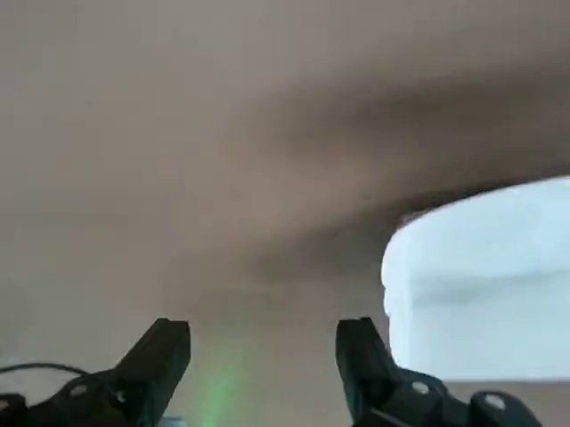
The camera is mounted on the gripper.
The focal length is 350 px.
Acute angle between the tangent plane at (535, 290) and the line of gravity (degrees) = 79
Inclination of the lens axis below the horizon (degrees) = 59
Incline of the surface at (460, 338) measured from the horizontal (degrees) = 41
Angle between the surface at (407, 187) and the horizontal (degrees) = 0
